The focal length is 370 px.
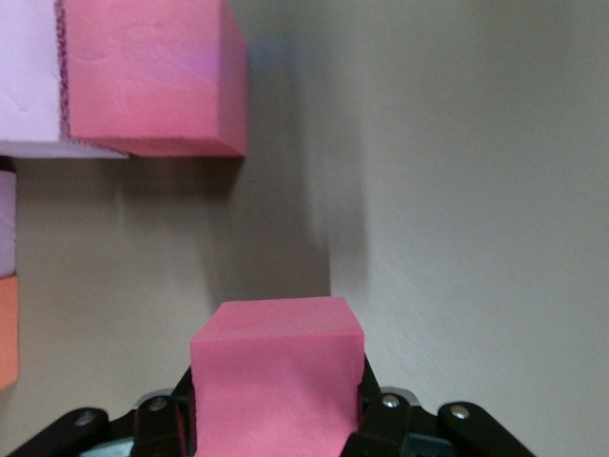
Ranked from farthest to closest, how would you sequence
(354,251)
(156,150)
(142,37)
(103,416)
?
(354,251) → (156,150) → (142,37) → (103,416)

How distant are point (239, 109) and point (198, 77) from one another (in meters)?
0.04

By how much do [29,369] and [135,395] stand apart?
6.5 cm

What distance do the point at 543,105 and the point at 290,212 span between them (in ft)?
0.49

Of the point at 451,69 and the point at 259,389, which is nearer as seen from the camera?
the point at 259,389

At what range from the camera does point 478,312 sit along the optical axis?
209 millimetres

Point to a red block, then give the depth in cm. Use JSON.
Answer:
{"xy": [279, 376], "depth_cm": 12.3}

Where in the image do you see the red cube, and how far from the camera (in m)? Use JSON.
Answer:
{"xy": [152, 75], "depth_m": 0.143}

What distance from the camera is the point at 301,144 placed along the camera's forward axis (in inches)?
7.99

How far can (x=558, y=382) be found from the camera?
21.1 cm

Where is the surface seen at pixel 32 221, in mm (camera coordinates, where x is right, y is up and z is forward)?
(-157, 5, 209)

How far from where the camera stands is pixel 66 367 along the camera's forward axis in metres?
0.21

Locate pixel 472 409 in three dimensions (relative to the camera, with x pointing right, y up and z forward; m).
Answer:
(0.047, -0.052, 0.105)

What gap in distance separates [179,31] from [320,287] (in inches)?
5.52

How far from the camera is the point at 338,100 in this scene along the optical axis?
201 millimetres

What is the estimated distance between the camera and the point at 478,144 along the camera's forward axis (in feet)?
0.66

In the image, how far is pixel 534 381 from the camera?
0.693 feet

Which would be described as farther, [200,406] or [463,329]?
[463,329]

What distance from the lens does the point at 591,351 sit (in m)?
0.21
